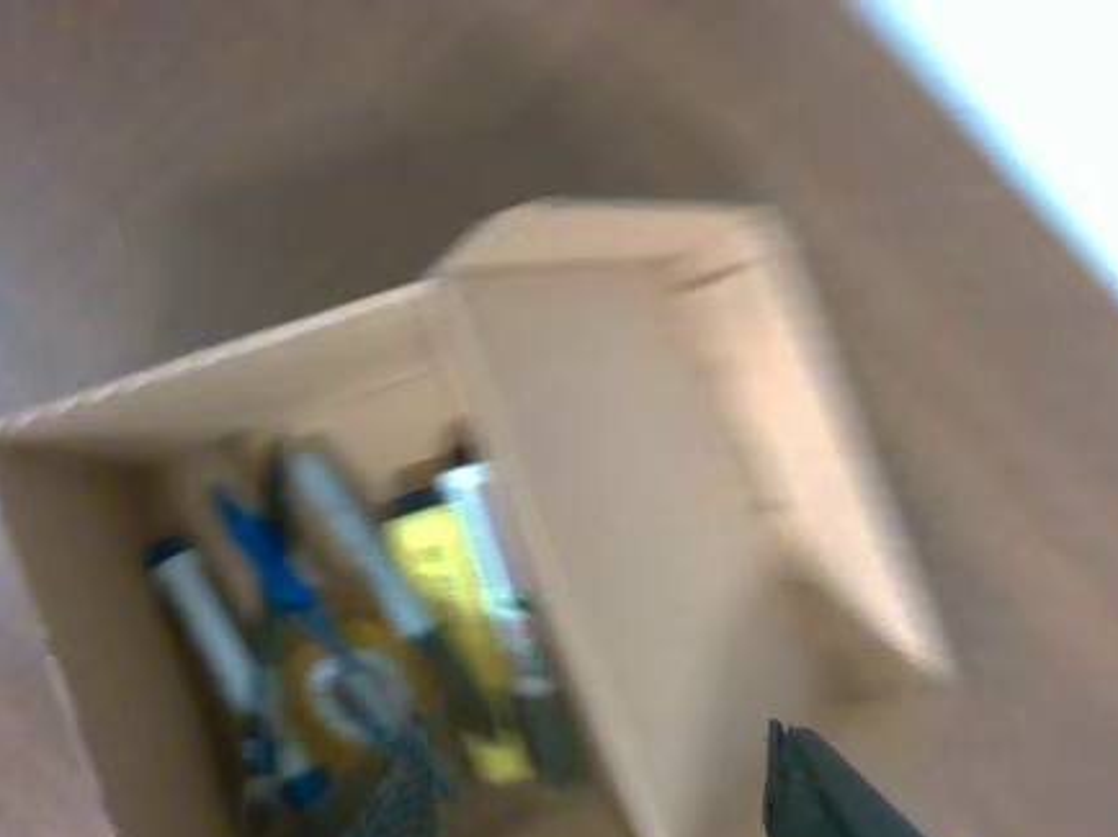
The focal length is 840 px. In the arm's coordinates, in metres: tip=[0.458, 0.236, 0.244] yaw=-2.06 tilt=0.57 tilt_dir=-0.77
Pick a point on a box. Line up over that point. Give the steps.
Box: pixel (604, 333)
Going straight down, the gripper lands at: (500, 618)
Gap right in the image ≈ 0.033 m
Gap up in the image ≈ 0.106 m
Image right, in the arm's axes = (cos(yaw), sin(yaw)) = (cos(-2.06), sin(-2.06)) = (-0.470, -0.883)
Image up, in the arm's axes = (-sin(yaw), cos(yaw)) = (0.883, -0.470)
Move = gap right · image right + gap up · image up = 0.033 · (-0.470, -0.883) + 0.106 · (0.883, -0.470) = (0.078, -0.079) m
Target = tip + move = (0.458, 0.236) + (0.078, -0.079) = (0.536, 0.157) m
Length of the move = √(0.078² + (-0.079)²) = 0.111 m
Lined up already (within 0.02 m)? 0.111 ≥ 0.02, so no
